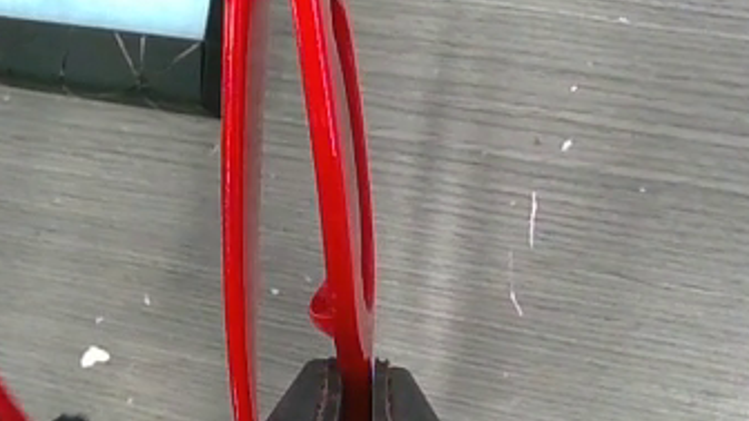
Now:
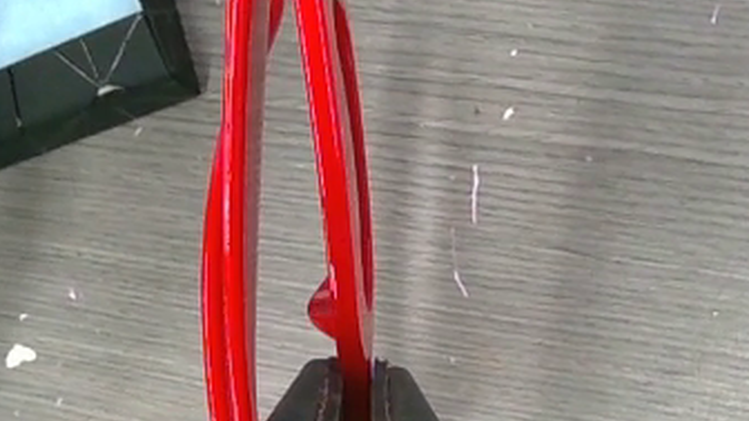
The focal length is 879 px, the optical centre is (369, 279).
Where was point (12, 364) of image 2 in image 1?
[86, 364]
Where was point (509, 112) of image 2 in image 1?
[567, 143]
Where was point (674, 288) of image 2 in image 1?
[719, 314]
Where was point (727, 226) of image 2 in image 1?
out of view
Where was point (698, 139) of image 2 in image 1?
[747, 174]
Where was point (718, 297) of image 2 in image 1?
out of view
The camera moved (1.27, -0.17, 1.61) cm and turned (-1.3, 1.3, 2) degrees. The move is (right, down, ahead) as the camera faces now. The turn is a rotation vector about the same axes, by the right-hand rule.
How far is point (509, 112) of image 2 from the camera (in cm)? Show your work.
Match in image 1: (567, 143)
Lens distortion: small
Corrected for the turn = (567, 143) rotated by (1.3, -1.3, -2) degrees = (542, 117)
Parallax in x = 542 - 509 = 33 px
Pixels from centre = 542 - 369 = 173 px
Depth = (focal length * move right - pixels from centre * move ahead) / parallax = (879 * 1.27 - 173 * 1.61) / 33 = (1116.33 - 278.53) / 33 = 837.8 / 33 = 25.4 cm
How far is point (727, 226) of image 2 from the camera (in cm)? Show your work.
Match in image 1: out of view, so can't triangulate
Depth by eye ~ 24.3 cm
